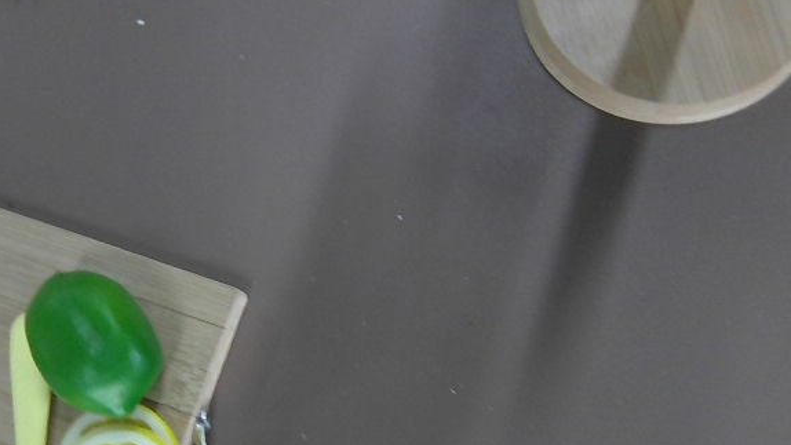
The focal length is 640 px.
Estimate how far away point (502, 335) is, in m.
0.313
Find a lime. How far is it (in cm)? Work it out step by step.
Position in the image: (93, 340)
Edges: (39, 290), (144, 395)
Size in the image = sqrt((144 - 39)^2 + (395 - 290)^2) = 148 px
Actual size ≈ 6.5 cm
Distance = focal length * actual size / size in the image = 640 * 6.5 / 148 = 28.1 cm
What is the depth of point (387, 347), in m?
0.318
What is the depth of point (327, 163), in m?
0.331
